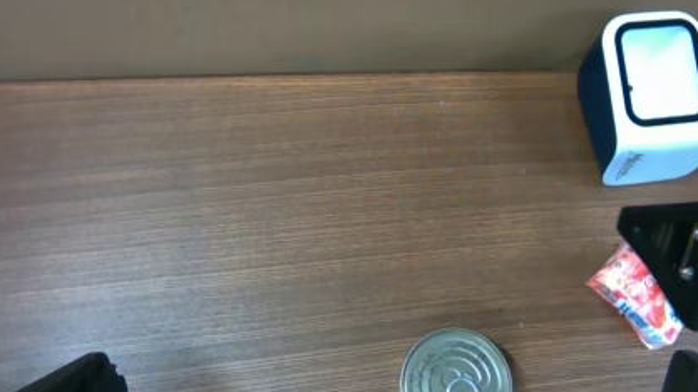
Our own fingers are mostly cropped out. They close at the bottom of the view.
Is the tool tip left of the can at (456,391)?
yes
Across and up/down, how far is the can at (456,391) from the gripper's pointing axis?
right 4.2 centimeters, down 20.8 centimeters
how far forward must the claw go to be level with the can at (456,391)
around 19.5 centimeters
